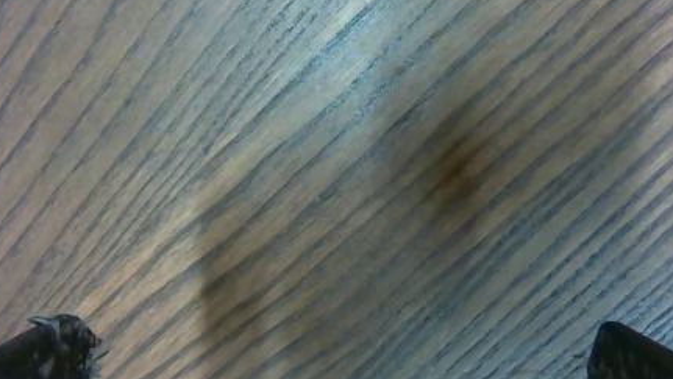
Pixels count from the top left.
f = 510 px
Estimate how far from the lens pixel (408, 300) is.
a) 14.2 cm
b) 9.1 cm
a)
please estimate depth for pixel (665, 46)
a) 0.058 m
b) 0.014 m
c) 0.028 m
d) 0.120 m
d)
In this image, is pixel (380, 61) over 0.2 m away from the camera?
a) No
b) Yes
a)
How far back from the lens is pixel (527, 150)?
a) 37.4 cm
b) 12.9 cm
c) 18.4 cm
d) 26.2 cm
b)
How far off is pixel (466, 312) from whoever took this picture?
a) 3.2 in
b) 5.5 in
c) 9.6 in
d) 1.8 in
b)
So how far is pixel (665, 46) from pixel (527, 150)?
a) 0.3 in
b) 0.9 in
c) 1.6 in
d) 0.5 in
c)
